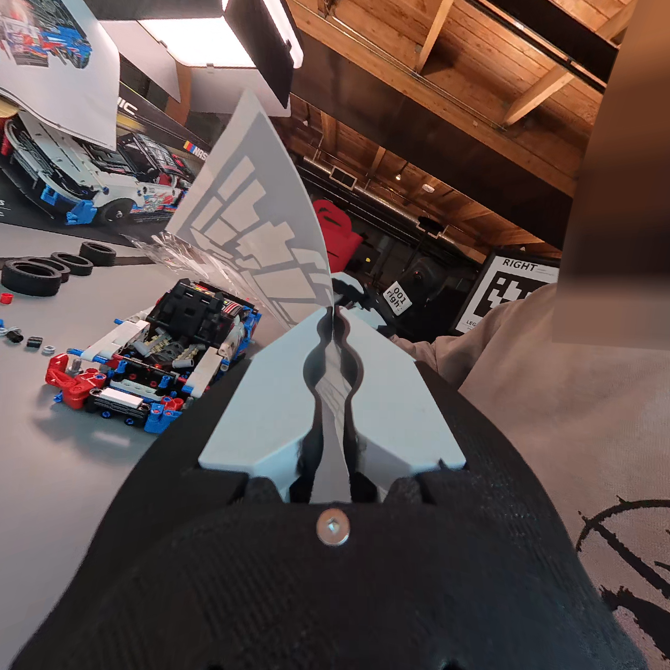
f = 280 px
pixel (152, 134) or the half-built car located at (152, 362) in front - the half-built car located at (152, 362)
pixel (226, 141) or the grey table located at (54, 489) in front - pixel (226, 141)
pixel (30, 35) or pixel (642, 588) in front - pixel (642, 588)
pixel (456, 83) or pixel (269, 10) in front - pixel (269, 10)
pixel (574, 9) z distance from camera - 227.0 cm
